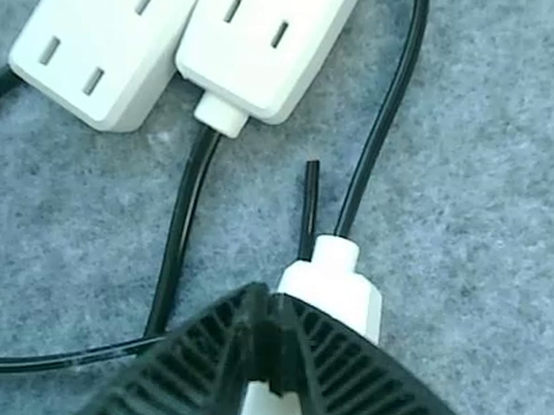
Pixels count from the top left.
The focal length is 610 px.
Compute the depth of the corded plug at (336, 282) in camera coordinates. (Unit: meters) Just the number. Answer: 0.119
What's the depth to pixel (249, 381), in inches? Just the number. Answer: 4.4
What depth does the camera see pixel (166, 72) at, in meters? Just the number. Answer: 0.144
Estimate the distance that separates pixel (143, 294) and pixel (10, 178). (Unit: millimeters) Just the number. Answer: 46
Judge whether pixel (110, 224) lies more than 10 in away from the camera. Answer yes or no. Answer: No.
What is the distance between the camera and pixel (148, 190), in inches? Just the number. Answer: 6.1
